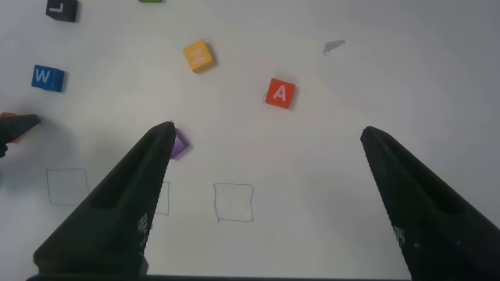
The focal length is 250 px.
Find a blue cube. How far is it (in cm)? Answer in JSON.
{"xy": [48, 78], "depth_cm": 32.7}
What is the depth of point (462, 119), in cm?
30.7
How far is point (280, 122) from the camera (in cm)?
32.2
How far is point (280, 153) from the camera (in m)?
0.32
